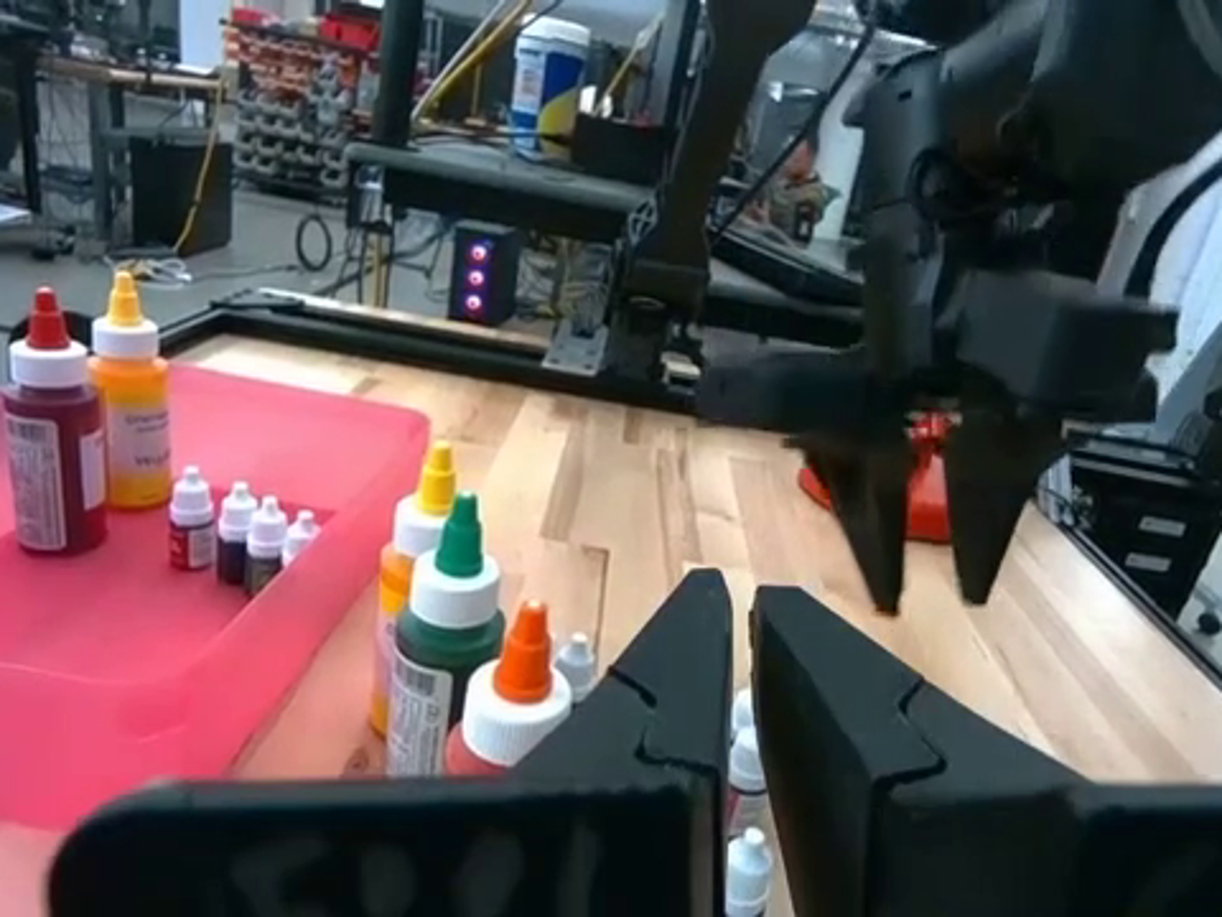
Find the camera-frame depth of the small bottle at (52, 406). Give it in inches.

From the viewpoint of this photo, the small bottle at (52, 406) is 14.4 inches away.

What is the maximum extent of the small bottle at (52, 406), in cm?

Along its longest axis, the small bottle at (52, 406) measures 12.4 centimetres.

